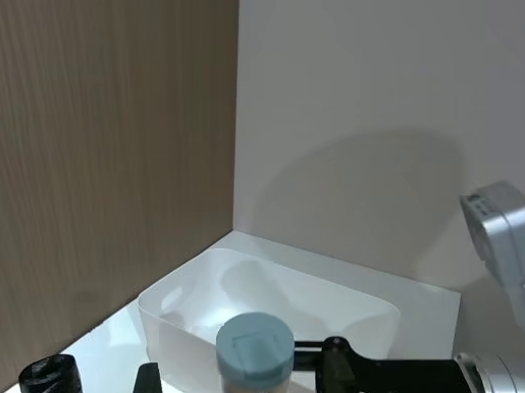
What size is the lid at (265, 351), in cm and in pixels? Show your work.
Physical size: about 4.7 cm
Edge pixels: (216, 351), (294, 351)
Size in pixels = 294 - 216 = 78 px
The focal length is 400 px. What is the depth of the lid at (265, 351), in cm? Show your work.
Depth = focal length * physical size / size in pixels = 400 * 4.7 / 78 = 24.1 cm
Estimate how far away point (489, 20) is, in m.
0.564
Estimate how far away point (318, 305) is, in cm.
57.6
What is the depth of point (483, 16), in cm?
56.5
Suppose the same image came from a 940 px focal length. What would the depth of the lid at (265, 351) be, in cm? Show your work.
Depth = focal length * physical size / size in pixels = 940 * 4.7 / 78 = 56.6 cm
